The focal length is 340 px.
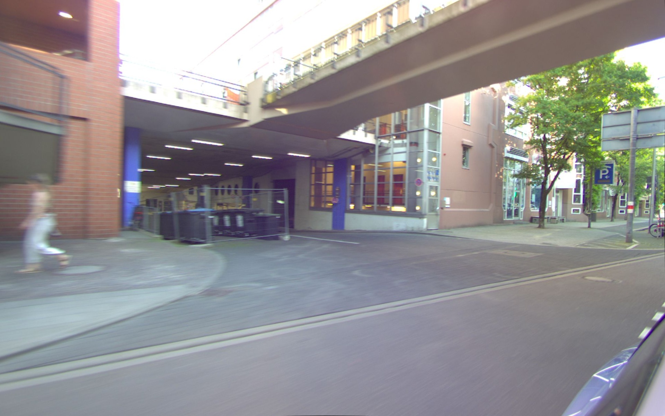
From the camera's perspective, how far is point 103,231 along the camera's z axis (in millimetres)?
10658

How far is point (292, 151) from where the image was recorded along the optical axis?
20181mm

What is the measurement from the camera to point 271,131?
52.0ft

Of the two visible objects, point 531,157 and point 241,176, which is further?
point 241,176

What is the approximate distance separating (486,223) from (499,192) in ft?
8.59

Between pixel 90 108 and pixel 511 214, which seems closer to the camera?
pixel 90 108

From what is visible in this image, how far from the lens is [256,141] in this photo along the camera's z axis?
57.8ft

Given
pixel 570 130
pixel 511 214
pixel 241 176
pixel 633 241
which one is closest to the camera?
pixel 633 241

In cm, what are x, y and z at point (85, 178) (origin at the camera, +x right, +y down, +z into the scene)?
(-735, -76, 1042)

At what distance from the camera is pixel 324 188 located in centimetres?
2976

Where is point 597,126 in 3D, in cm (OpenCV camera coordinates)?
(1390, -386, 1775)

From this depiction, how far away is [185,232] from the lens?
44.4 feet

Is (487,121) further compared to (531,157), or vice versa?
(531,157)

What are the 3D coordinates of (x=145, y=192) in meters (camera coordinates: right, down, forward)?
(-26.80, -1.64, 50.41)

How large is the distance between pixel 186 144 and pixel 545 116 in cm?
1960

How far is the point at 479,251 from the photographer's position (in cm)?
1088

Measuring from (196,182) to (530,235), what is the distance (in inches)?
1418

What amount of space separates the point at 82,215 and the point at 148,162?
1708 centimetres

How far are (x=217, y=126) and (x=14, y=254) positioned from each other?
901cm

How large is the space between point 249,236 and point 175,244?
14.8 ft

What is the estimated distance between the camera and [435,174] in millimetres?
18109

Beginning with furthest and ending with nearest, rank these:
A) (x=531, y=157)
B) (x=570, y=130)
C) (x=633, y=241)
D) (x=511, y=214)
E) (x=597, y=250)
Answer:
(x=531, y=157)
(x=511, y=214)
(x=570, y=130)
(x=633, y=241)
(x=597, y=250)

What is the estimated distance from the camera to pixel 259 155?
23.9 metres
